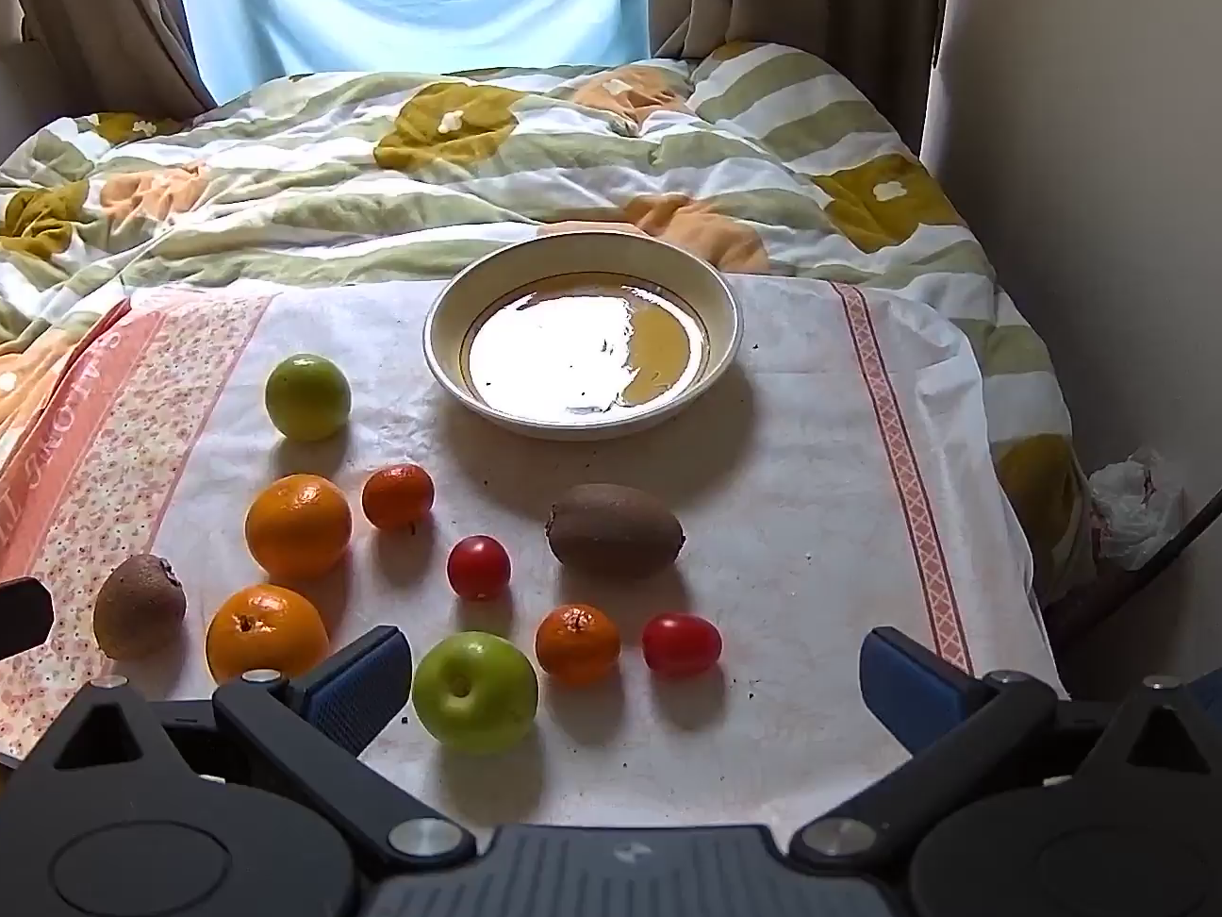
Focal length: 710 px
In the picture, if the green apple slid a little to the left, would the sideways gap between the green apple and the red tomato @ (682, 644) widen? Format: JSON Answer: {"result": "yes"}
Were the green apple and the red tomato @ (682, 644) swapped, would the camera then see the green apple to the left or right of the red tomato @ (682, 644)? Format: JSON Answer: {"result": "right"}
